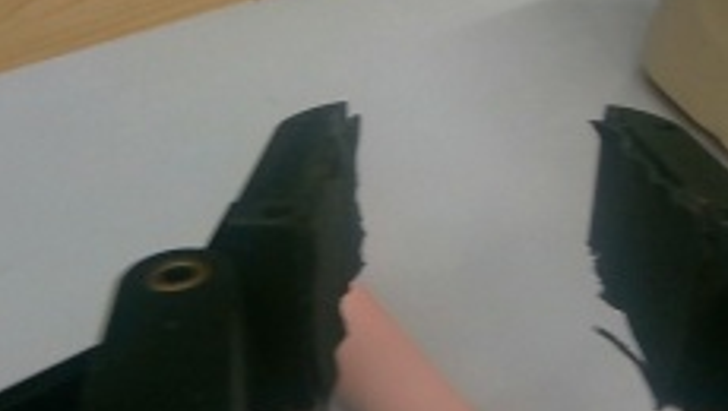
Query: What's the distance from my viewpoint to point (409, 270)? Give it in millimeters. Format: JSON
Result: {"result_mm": 238}
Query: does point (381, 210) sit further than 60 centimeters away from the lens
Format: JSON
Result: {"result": false}
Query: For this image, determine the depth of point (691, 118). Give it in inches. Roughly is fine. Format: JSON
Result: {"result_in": 11}
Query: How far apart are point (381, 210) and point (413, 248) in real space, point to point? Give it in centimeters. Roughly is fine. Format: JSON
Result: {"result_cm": 2}
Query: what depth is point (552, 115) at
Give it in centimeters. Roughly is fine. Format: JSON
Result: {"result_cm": 27}
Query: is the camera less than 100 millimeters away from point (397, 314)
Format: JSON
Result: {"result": false}
